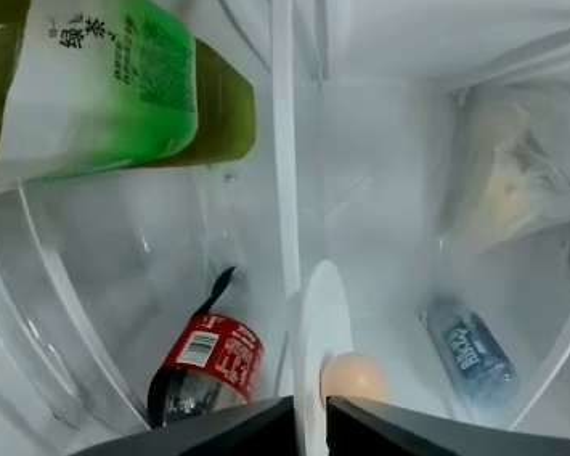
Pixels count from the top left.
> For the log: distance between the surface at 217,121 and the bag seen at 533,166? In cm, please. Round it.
Roughly 33 cm in a straight line.
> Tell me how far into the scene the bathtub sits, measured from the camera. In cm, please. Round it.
I don't see any bathtub in this image.
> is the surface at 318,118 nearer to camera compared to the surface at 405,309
Yes.
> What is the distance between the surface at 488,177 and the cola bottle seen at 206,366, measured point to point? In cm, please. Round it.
About 37 cm, straight-line.
